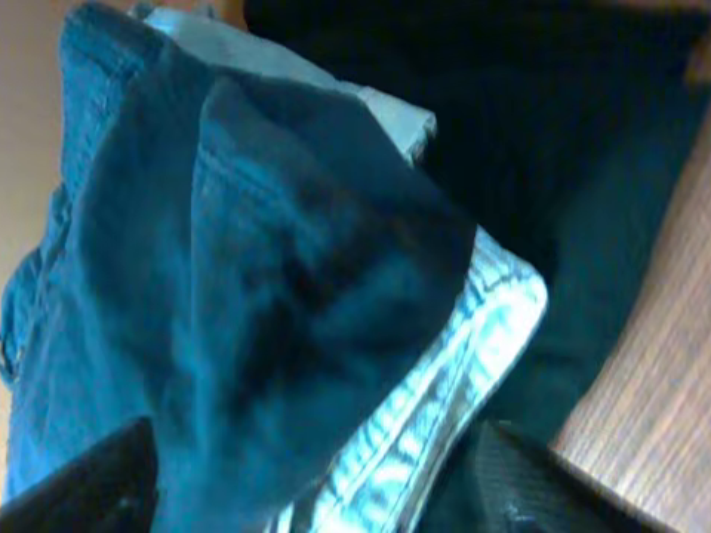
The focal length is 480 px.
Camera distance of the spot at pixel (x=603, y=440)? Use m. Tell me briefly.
Around 0.178 m.
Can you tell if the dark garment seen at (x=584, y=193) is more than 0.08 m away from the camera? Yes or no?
Yes
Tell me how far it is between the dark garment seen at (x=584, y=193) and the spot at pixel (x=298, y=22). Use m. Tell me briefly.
About 0.178 m, straight-line.
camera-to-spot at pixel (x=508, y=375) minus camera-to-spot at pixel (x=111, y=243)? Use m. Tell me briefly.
It's 0.055 m farther away.
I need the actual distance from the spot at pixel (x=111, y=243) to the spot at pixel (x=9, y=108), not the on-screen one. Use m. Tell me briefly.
Just about 0.302 m.
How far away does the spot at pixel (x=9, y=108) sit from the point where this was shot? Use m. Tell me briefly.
Approximately 0.342 m.
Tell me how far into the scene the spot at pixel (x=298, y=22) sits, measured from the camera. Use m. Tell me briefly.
Somewhere near 0.260 m.
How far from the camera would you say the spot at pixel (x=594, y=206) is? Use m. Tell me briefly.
Maybe 0.171 m.
